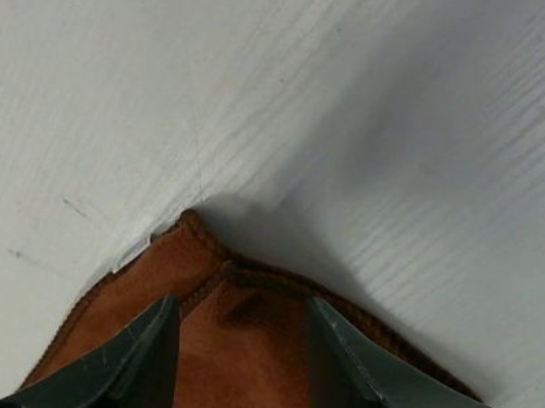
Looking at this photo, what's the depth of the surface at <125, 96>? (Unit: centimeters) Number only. 18.1
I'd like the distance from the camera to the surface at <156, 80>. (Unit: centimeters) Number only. 17.5
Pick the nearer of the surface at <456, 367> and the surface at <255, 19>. surface at <255, 19>
